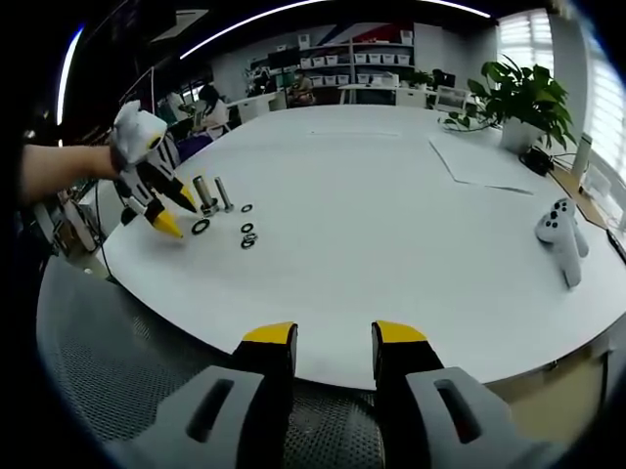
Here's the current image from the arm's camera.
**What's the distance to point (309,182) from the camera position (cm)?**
34.3 cm.

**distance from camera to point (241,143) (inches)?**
24.3 in.

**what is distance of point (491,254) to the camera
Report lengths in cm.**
18.9 cm.

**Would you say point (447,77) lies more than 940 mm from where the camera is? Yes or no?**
Yes.

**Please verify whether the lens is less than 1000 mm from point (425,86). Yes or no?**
No.

